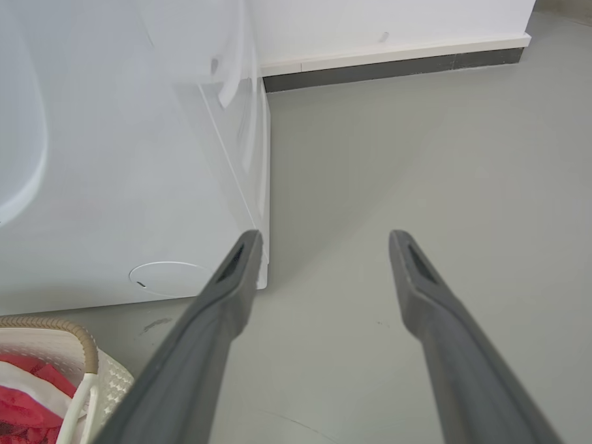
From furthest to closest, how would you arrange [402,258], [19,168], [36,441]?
1. [36,441]
2. [19,168]
3. [402,258]

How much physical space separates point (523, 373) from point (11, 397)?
2.084 ft

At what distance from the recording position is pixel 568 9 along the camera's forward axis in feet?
3.058

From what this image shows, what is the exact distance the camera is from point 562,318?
0.426 metres

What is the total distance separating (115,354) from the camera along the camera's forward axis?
49.2cm

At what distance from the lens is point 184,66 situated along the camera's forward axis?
9.99 inches

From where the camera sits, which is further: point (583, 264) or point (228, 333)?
point (583, 264)

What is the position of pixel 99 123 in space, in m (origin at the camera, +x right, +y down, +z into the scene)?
(-0.146, -0.073, 0.248)

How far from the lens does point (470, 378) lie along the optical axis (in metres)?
0.062

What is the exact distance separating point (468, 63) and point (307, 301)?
2.534 ft

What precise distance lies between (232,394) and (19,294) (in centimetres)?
33.0

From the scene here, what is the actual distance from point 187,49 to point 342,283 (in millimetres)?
382

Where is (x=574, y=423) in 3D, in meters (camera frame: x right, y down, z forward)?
(0.337, 0.245, 0.353)

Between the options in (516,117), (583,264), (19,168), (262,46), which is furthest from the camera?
(262,46)

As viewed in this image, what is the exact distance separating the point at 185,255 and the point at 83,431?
194mm

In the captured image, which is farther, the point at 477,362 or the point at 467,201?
the point at 467,201

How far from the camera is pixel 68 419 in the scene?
29.7 centimetres

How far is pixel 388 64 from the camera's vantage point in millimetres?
827

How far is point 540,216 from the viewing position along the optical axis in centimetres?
53.2

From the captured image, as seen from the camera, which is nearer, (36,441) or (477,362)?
(477,362)

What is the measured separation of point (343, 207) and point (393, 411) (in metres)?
0.345

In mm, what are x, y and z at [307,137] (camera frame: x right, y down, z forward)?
(28, -199, 755)

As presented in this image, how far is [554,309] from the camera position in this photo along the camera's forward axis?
17.13 inches
